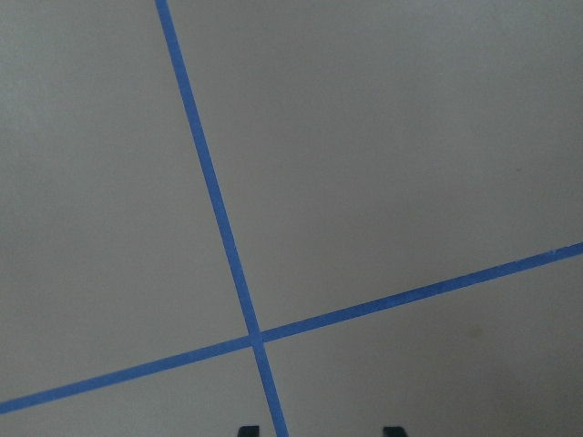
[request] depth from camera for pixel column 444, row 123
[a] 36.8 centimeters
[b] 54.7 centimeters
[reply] a
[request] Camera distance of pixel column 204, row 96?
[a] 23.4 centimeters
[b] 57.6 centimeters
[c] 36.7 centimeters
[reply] c
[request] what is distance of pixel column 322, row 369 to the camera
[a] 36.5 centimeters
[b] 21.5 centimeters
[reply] a
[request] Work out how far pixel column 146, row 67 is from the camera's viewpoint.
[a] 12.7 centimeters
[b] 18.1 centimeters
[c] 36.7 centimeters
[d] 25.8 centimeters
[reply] c
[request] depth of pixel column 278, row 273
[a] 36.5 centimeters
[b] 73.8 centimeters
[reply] a
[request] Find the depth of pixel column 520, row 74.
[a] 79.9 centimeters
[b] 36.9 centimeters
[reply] b
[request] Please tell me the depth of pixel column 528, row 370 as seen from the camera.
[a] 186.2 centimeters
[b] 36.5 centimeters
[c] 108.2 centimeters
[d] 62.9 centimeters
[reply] b
